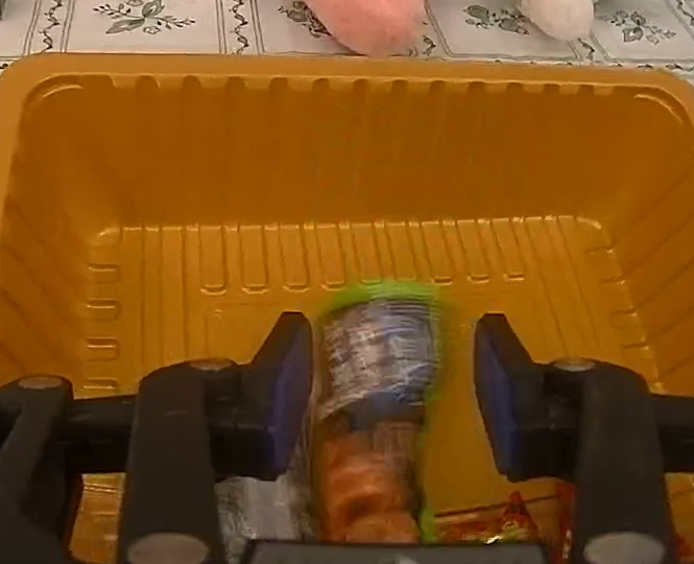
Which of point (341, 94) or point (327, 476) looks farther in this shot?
point (341, 94)

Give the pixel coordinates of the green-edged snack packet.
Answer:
(375, 409)

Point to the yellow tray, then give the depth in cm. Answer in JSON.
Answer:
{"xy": [168, 169], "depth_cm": 27.7}

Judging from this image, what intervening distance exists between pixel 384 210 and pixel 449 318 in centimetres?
5.1

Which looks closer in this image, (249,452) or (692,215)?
(249,452)

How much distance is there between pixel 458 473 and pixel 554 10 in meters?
0.256

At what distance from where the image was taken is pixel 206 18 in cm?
38.3

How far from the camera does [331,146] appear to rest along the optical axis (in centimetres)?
28.1

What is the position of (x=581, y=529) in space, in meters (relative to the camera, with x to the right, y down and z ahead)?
(0.021, 0.024, 0.069)

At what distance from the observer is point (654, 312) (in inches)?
11.61

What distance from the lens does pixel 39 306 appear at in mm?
231

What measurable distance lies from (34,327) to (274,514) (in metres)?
0.089

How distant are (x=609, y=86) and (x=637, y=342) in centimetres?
10.3

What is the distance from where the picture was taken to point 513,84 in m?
0.275

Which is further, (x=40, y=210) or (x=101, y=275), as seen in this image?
(x=101, y=275)

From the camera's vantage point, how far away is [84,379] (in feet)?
0.833

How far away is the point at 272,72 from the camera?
0.849ft

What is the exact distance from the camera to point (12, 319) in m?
0.209

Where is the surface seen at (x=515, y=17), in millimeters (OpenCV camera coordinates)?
(97, -152, 425)
